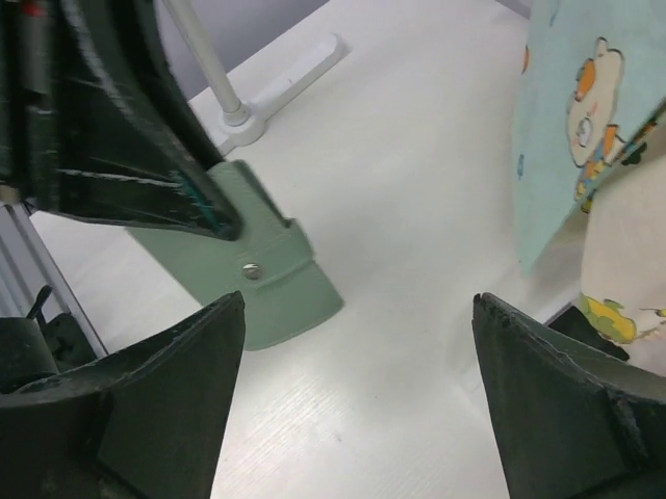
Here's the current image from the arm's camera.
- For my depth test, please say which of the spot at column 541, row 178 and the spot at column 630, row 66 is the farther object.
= spot at column 541, row 178
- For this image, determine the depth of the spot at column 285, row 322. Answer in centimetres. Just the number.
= 25.5
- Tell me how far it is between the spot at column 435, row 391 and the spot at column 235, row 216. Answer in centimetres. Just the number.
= 30.6
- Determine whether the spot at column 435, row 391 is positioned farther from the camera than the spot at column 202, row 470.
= Yep
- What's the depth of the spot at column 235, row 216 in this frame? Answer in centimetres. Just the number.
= 22.4
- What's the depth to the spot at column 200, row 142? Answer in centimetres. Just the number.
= 23.0
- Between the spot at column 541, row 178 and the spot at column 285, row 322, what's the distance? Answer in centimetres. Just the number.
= 23.1
